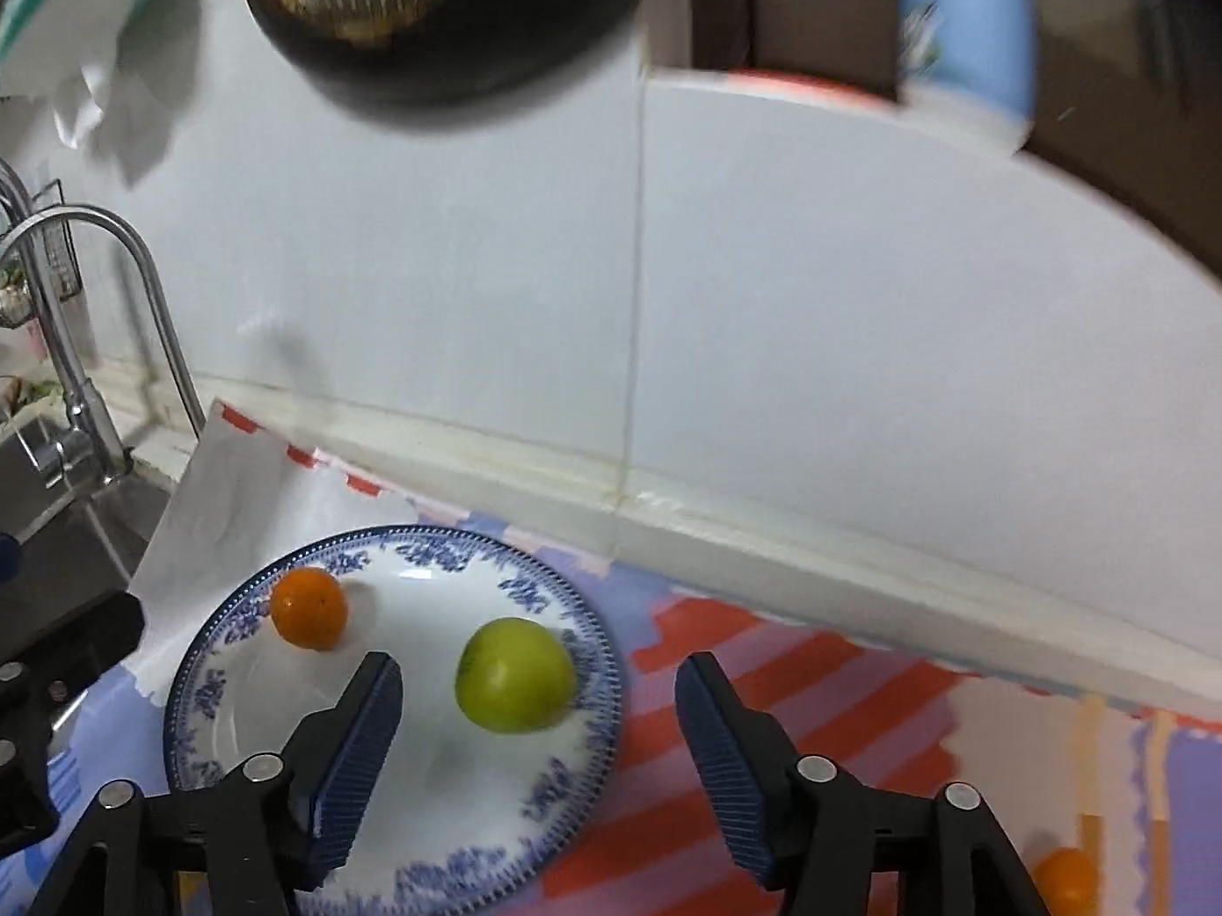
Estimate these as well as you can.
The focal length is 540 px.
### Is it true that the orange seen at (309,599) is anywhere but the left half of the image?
no

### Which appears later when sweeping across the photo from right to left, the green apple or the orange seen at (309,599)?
the orange

